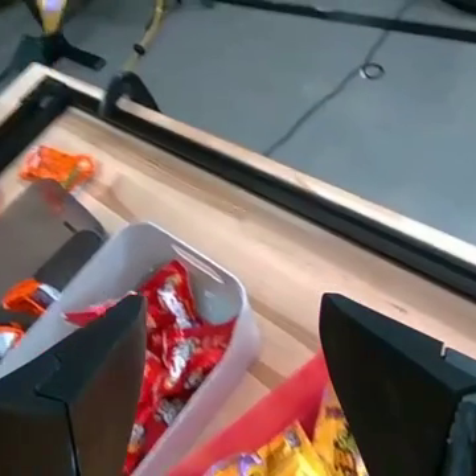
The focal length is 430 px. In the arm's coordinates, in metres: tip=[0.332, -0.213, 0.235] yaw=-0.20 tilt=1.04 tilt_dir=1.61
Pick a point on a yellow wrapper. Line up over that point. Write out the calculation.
Yellow wrapper: pixel (336, 447)
Going straight down, the gripper lands at: (342, 457)
Gap right in the picture ≈ -0.003 m
Gap up in the picture ≈ 0.006 m
Picture right, in the arm's axes = (cos(yaw), sin(yaw)) = (cos(-0.20), sin(-0.20)) = (0.980, -0.199)
Picture up, in the arm's axes = (-sin(yaw), cos(yaw)) = (0.199, 0.980)
Move = gap right * picture right + gap up * picture up = -0.003 * (0.980, -0.199) + 0.006 * (0.199, 0.980) = (-0.002, 0.006) m
Goal = tip + move = (0.332, -0.213) + (-0.002, 0.006) = (0.330, -0.207) m
Length of the move = sqrt((-0.002)^2 + 0.006^2) = 0.006 m
Lined up to begin with (within 0.02 m)? 0.006 < 0.02, so yes
